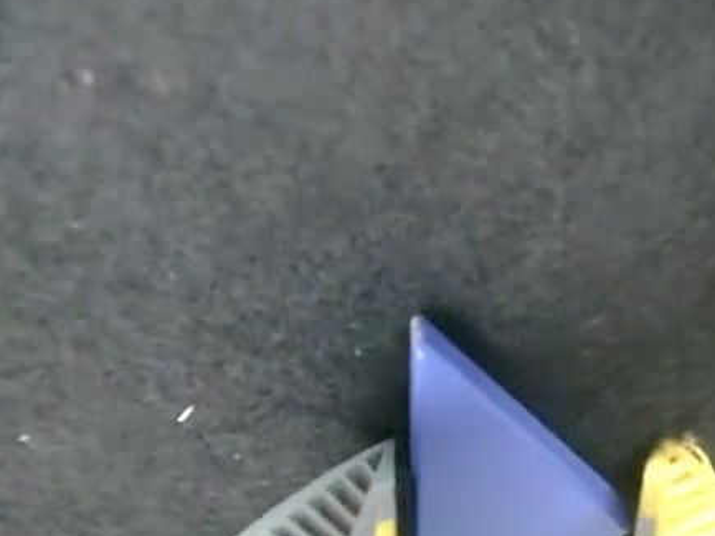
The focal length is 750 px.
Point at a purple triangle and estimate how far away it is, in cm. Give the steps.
Position in the image: (487, 515)
Edges: (409, 497), (619, 498)
Apparent span = √((619 - 409)² + (498 - 497)²) = 210 px
Physical span ≈ 3.1 cm
Distance from the camera = focal length · physical span / apparent span = 750 · 3.1 / 210 = 11.1 cm
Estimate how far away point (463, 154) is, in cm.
8.6
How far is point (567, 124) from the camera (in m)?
0.084
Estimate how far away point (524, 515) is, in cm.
10.9
